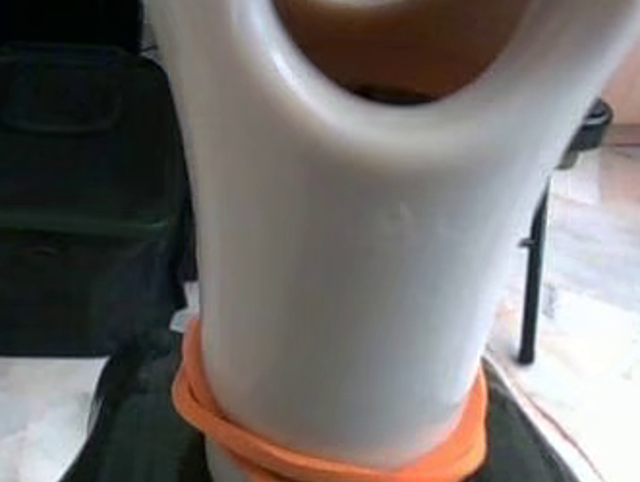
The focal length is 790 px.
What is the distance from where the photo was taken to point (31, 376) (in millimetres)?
1031

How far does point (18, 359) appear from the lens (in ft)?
3.451

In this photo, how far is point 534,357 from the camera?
1.248m

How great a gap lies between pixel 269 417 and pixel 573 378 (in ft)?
4.113

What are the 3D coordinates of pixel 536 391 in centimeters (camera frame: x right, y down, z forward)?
(32.0, 22.6, 119.5)

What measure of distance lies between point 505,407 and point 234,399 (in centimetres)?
3.2

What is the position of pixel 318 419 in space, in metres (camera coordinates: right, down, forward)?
(0.000, 0.013, 0.058)

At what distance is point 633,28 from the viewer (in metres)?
0.072

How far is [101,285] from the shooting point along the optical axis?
0.999 metres

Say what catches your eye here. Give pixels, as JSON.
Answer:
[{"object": "orange rubber band", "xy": [325, 469]}]

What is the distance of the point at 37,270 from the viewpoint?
971 millimetres

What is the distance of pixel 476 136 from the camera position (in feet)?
0.232

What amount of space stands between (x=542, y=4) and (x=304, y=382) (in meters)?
0.038

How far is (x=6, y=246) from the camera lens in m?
0.945
